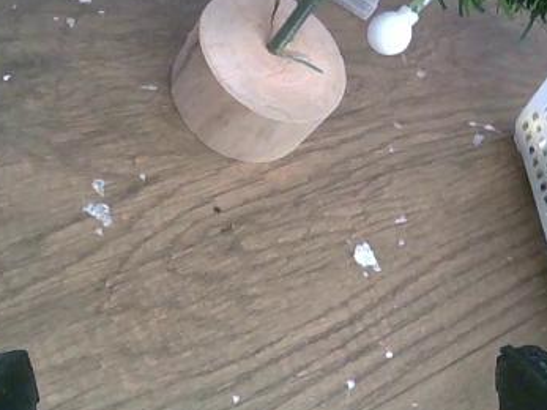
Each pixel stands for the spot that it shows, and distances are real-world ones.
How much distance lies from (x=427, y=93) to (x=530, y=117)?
7.9cm

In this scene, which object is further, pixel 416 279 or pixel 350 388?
pixel 416 279

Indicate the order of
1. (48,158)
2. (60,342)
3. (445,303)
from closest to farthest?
1. (60,342)
2. (48,158)
3. (445,303)

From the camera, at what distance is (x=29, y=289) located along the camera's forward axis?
28.9 centimetres

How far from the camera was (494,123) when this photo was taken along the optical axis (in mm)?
496

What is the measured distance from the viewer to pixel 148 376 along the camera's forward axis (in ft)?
0.979

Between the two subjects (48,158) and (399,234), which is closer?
(48,158)

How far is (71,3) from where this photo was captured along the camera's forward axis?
1.185 ft

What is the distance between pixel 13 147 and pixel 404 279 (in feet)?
0.790

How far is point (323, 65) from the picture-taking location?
14.30 inches

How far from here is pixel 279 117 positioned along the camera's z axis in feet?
1.091

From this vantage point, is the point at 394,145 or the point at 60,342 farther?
the point at 394,145

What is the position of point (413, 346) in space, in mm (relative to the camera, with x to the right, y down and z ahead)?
(83, 83, 374)

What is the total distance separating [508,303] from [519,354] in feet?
1.174

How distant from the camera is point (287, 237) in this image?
0.365 meters

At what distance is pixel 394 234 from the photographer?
40.3 cm

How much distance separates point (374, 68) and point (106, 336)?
278mm

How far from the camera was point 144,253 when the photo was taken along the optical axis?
1.055 ft

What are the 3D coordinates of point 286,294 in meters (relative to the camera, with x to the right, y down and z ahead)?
(0.007, 0.049, 0.350)

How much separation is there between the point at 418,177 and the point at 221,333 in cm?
18.9

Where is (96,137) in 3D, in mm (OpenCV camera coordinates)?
(-97, -37, 334)

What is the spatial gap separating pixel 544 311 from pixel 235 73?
0.901ft

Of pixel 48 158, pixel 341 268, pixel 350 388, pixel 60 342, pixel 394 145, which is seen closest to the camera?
pixel 60 342
